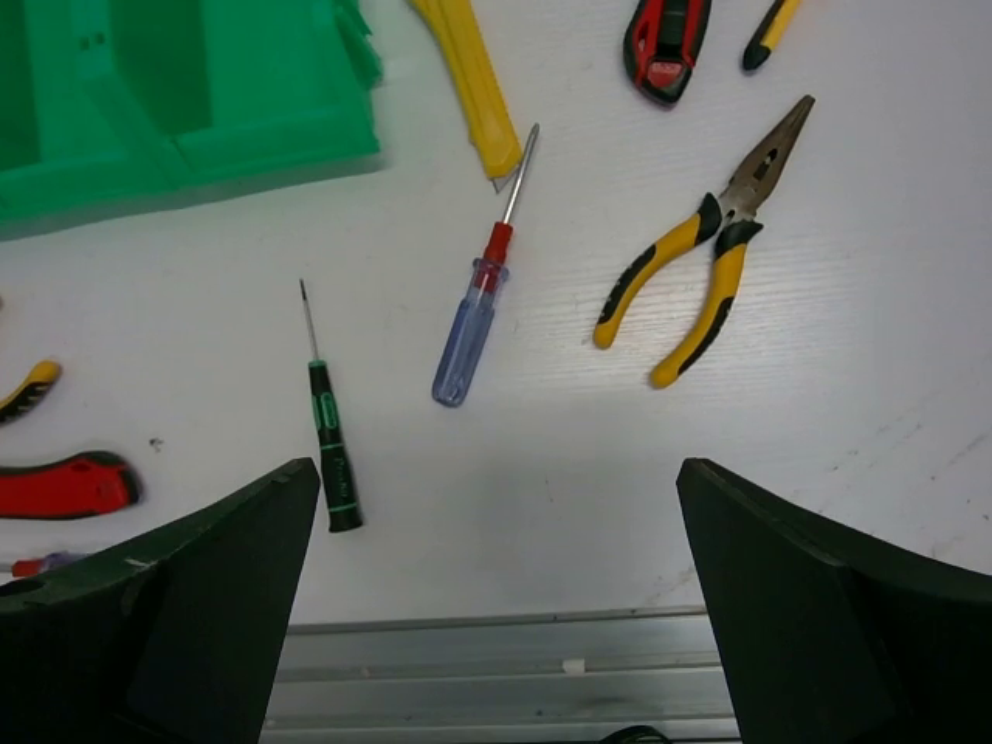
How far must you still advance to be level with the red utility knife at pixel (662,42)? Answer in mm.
245 mm

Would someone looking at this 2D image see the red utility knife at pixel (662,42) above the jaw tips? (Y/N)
Y

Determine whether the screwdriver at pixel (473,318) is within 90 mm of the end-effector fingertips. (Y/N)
N

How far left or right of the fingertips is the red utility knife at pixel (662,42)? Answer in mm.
right 84 mm

